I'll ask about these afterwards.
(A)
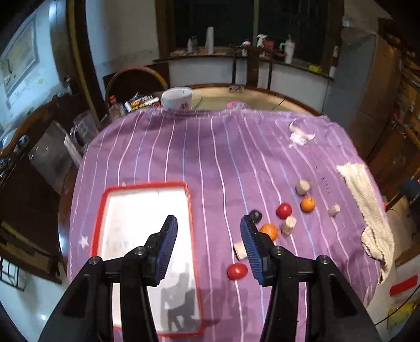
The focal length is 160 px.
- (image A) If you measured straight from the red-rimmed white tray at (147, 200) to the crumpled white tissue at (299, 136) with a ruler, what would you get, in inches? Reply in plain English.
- The 3D distance between the red-rimmed white tray at (147, 200) and the crumpled white tissue at (299, 136) comes to 20 in.
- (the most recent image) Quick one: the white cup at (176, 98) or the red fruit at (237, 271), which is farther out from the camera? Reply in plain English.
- Checking the red fruit at (237, 271) against the white cup at (176, 98), the farther from the camera turns out to be the white cup.
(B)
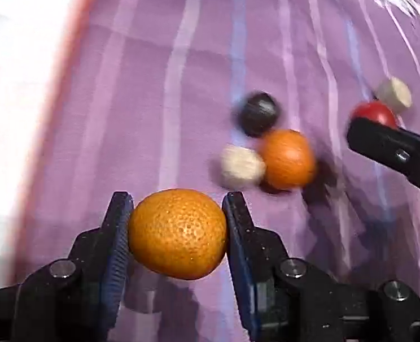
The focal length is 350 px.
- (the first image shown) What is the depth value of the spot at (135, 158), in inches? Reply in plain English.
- The distance from the camera to the spot at (135, 158) comes out to 16 in.
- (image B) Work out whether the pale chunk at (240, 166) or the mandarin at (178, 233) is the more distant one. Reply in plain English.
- Given the pale chunk at (240, 166) and the mandarin at (178, 233), the farther one from the lens is the pale chunk.
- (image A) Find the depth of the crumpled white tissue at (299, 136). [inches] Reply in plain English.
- The crumpled white tissue at (299, 136) has a depth from the camera of 19 in.
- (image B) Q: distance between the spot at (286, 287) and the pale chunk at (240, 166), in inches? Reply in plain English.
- The Euclidean distance from the spot at (286, 287) to the pale chunk at (240, 166) measures 5 in.
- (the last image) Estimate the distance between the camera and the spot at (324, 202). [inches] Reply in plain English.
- The range from the camera to the spot at (324, 202) is 9 in.
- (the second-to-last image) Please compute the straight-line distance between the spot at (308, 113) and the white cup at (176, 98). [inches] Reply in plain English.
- A string stretched from the spot at (308, 113) to the white cup at (176, 98) would measure 27 in.
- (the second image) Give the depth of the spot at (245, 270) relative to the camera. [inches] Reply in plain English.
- The spot at (245, 270) sits 3 in from the camera.
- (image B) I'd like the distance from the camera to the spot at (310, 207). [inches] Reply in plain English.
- The spot at (310, 207) sits 9 in from the camera.
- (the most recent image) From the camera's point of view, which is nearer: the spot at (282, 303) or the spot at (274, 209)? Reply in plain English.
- Between the spot at (274, 209) and the spot at (282, 303), the nearer to the camera turns out to be the spot at (282, 303).
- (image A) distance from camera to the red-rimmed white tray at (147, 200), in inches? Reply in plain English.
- Relative to the camera, the red-rimmed white tray at (147, 200) sits at a depth of 13 in.
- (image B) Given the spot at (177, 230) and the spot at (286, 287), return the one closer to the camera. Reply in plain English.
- Measured from the camera, the closer of the spot at (177, 230) and the spot at (286, 287) is the spot at (286, 287).
